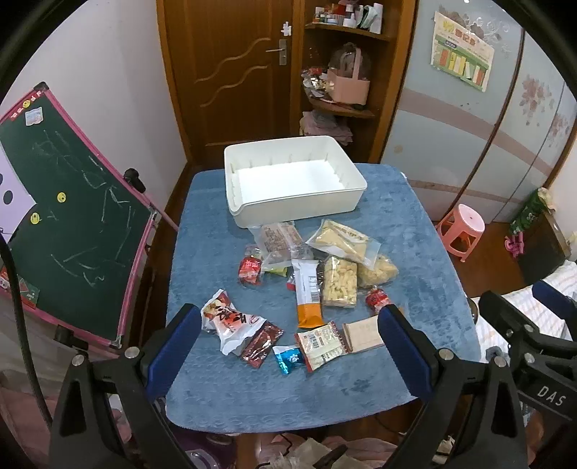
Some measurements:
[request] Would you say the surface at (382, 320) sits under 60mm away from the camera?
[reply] no
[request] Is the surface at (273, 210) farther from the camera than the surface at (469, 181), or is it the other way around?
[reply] surface at (469, 181)
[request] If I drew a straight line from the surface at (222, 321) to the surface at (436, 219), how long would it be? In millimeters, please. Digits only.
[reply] 1705
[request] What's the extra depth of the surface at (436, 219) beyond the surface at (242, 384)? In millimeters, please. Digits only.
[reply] 1110
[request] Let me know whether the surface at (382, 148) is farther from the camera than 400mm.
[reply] yes
